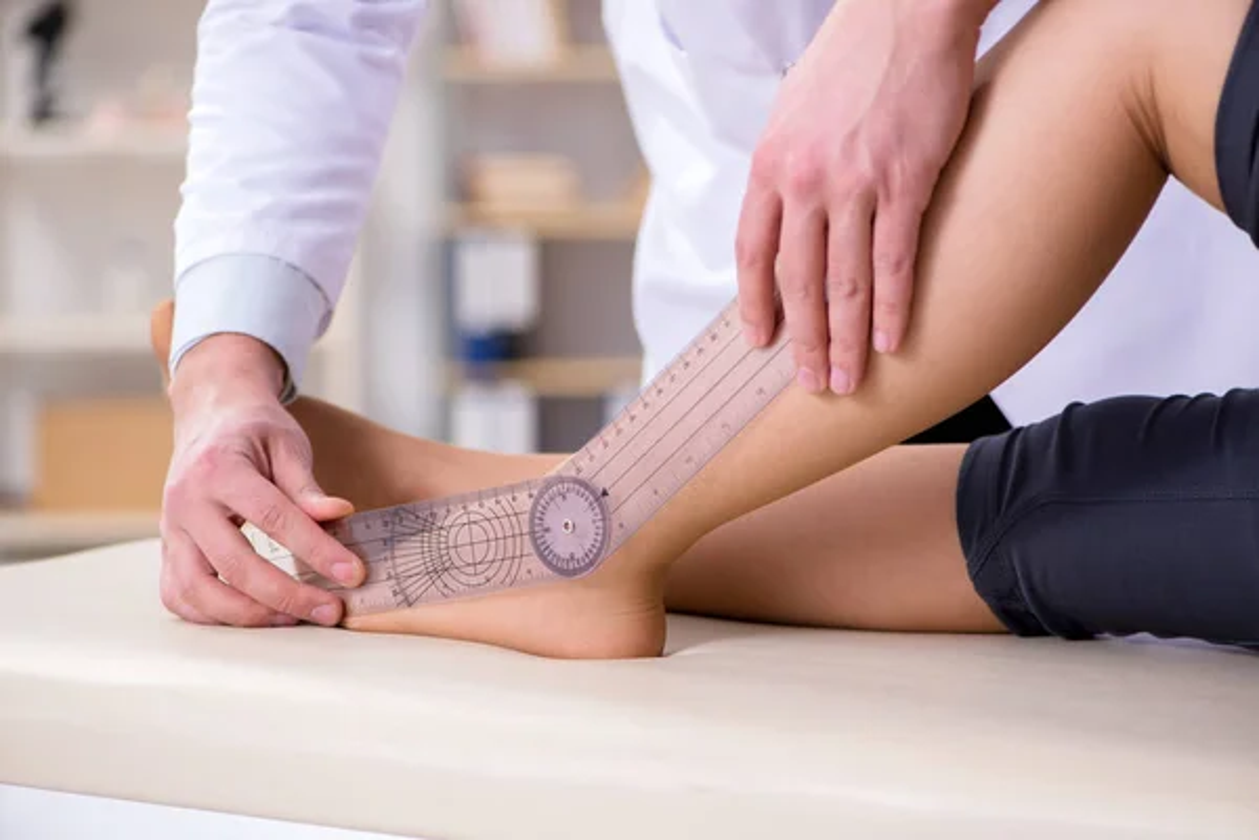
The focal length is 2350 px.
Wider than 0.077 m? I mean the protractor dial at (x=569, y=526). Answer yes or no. no
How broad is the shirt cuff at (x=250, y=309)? 0.09 m
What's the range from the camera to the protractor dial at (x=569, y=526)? 1.16 m
